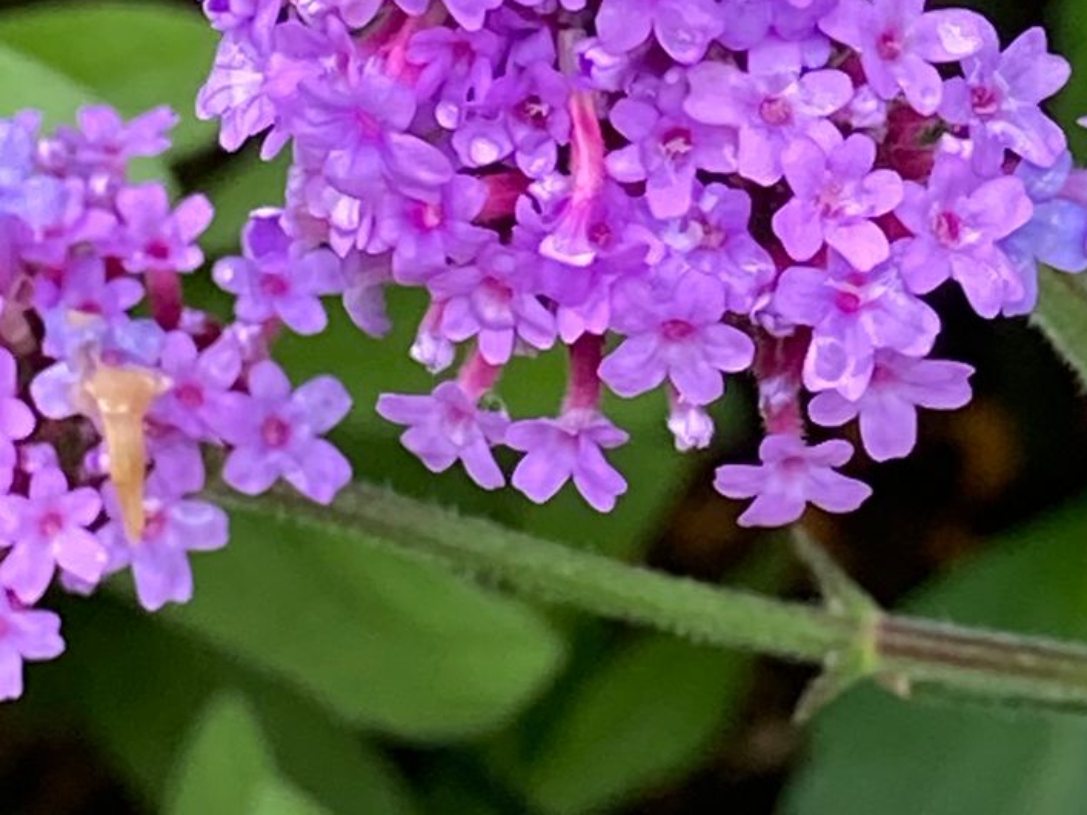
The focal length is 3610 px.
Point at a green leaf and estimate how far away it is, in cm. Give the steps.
Pixel: (372, 631)
Endpoints: (199, 575), (541, 683)
Size in pixels = √((541 - 199)² + (683 - 575)²) = 359 px
Actual size ≈ 2.0 cm
Depth = focal length · actual size / size in pixels = 3610 · 2.0 / 359 = 20.1 cm
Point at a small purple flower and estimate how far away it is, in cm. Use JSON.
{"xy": [904, 31], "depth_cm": 14.0}
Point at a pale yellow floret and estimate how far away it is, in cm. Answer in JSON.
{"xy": [123, 431], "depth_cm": 15.3}
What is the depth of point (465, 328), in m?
0.14
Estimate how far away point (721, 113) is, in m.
0.14
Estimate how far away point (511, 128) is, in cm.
13.9
